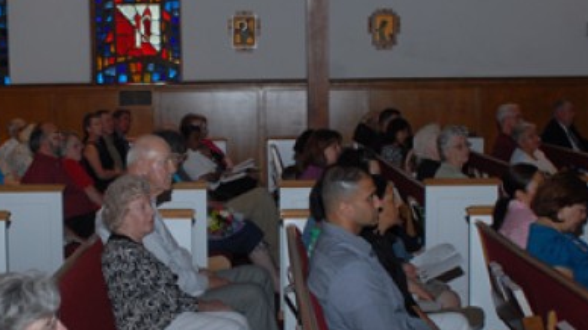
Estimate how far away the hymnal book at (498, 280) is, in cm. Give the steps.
Edges: (495, 262), (502, 299)
True size ≈ 15.8 cm
Apparent size = √((502 - 495)² + (299 - 262)²) = 38 px
Focal length ≈ 1190 px
Depth = focal length × true size / apparent size = 1190 × 15.8 / 38 = 494.8 cm
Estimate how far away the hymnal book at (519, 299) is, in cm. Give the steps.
Edges: (507, 277), (528, 317)
True size ≈ 16.9 cm
Apparent size = √((528 - 507)² + (317 - 277)²) = 45 px
Depth = focal length × true size / apparent size = 1190 × 16.9 / 45 = 446.9 cm
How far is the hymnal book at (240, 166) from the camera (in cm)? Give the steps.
Edges: (229, 171), (254, 160)
True size ≈ 21.1 cm
Apparent size = √((254 - 229)² + (171 - 160)²) = 27 px
Depth = focal length × true size / apparent size = 1190 × 21.1 / 27 = 930.0 cm
